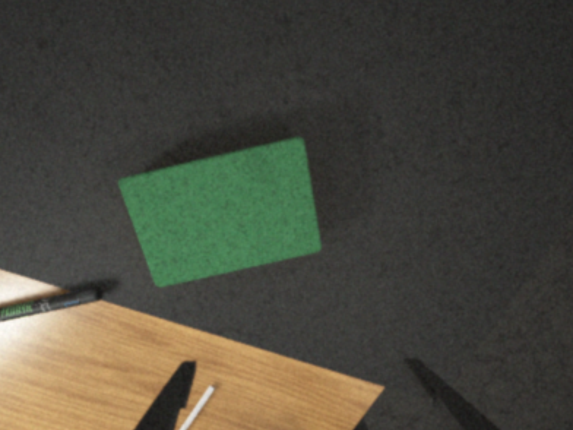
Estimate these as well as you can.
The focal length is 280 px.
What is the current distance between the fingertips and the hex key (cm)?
I'd put it at 19.5 cm.
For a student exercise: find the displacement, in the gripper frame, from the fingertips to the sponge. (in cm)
About 3.6 cm left, 4.2 cm up and 7.8 cm forward.
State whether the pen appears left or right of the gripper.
I'm going with left.
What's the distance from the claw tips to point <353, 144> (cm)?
14.2 cm from the fingertips.
